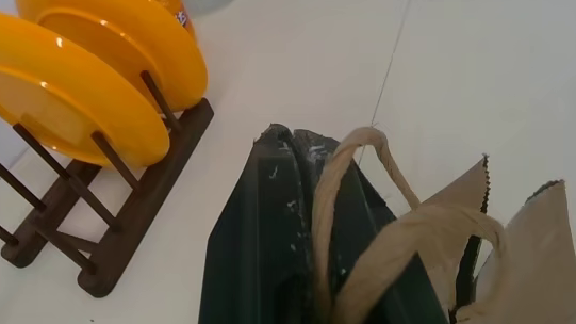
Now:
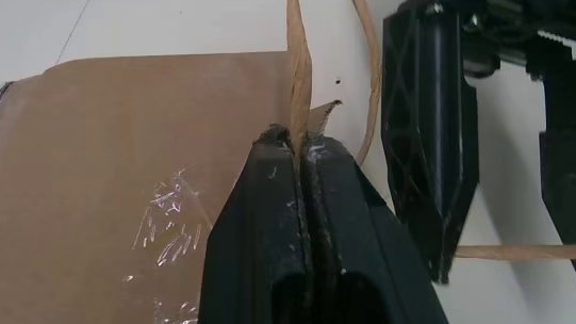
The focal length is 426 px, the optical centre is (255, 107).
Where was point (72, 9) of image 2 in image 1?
[374, 73]
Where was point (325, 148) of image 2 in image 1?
on the gripper
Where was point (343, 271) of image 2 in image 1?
on the gripper
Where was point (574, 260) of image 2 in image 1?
out of view
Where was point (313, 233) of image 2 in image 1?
on the gripper
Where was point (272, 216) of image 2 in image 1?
on the gripper
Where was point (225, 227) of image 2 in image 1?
on the gripper
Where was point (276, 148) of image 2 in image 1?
on the gripper
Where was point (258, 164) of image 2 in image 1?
on the gripper
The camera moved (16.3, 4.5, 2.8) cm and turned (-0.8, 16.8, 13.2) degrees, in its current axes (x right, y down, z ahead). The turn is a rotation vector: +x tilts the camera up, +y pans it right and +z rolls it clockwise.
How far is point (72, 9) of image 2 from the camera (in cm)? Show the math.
Same point in image 1: (374, 73)
Lens distortion: small
Corrected for the turn = (374, 73) rotated by (0.8, -16.8, -13.2) degrees = (236, 57)
Shift in x = 236 - 72 = 164 px
Pixels from centre = 236 - 255 = -19 px
Depth = (focal length · move right - pixels from centre · move ahead) / shift = (426 · 16.3 - (-19) · 2.8) / 164 = (6943.8 - (-53.2)) / 164 = 6997 / 164 = 42.7 cm
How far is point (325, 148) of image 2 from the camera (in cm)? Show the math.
Same point in image 1: it moves with the camera, so can't triangulate
Depth ≈ 8.0 cm
